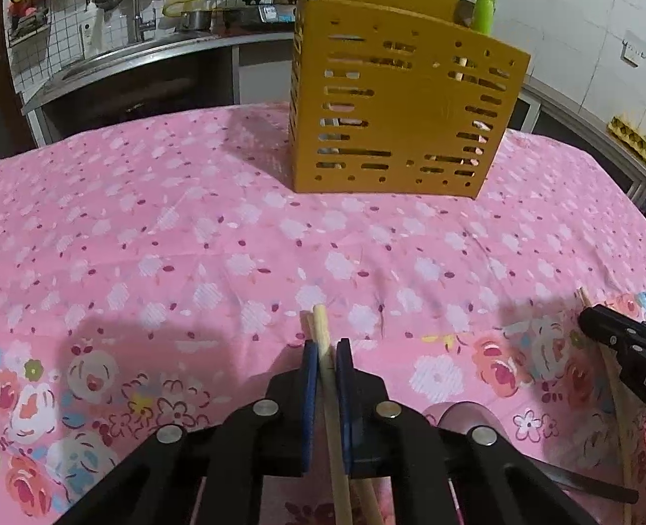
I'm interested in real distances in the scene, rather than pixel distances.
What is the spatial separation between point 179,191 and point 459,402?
0.695ft

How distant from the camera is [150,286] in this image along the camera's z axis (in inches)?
5.71

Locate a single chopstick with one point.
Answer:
(619,414)

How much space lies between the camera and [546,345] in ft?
0.466

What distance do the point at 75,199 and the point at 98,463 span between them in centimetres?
20.0

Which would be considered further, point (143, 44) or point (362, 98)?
point (143, 44)

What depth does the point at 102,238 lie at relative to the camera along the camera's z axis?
0.163 metres

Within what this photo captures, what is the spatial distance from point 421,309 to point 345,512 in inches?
4.08

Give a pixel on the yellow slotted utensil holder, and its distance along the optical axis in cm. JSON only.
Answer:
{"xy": [406, 114], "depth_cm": 17.3}

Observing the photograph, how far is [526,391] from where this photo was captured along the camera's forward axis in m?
0.123

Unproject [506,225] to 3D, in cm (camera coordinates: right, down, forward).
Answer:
(14.2, -3.0, 20.9)

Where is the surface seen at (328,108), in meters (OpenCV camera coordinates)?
(0.003, -0.090, 0.166)

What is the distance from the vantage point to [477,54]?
0.141 meters

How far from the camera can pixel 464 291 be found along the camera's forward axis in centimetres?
16.3

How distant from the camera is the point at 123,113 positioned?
0.688m

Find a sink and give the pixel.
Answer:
(125, 54)

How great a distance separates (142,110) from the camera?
2.379 ft

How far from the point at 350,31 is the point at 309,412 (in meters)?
0.172

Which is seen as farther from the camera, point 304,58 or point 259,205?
point 259,205

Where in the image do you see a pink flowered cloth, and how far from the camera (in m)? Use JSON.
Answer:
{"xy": [175, 234], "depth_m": 0.171}

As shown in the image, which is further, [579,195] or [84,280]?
[579,195]
